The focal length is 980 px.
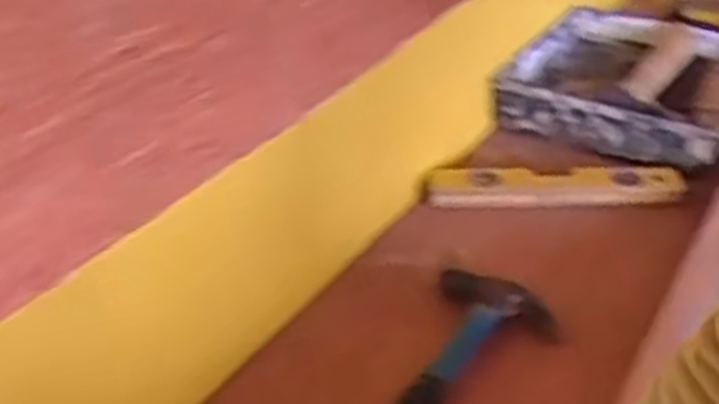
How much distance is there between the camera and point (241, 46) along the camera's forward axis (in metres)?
0.20

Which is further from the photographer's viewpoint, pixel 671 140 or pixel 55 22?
pixel 671 140

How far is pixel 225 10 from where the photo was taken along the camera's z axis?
19.3 centimetres

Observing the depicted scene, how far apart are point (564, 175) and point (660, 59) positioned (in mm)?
263

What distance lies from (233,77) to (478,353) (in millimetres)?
673

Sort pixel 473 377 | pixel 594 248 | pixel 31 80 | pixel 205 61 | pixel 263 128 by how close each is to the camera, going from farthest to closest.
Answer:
pixel 594 248 → pixel 473 377 → pixel 263 128 → pixel 205 61 → pixel 31 80

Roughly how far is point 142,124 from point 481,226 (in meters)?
0.90

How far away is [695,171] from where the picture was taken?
1114mm

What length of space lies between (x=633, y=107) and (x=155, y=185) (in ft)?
3.28

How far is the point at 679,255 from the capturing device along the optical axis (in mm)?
1067

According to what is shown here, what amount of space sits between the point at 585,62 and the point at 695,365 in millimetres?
946

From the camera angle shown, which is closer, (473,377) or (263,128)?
(263,128)

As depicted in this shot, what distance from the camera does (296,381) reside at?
2.889ft

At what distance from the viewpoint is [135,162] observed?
18.2cm

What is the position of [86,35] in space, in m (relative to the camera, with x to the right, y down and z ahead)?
(-0.045, -0.027, 0.161)

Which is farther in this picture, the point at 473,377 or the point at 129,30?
the point at 473,377

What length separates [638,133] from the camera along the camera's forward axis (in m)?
1.13

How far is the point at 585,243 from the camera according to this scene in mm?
1066

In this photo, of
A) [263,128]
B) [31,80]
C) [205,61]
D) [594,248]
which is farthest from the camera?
[594,248]

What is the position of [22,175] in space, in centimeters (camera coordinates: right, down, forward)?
(-5.4, -0.4, 15.7)

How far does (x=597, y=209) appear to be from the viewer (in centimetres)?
108.0

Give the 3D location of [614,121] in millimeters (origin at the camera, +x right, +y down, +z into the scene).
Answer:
(295, -93, 1133)

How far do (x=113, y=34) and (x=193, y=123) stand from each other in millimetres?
32
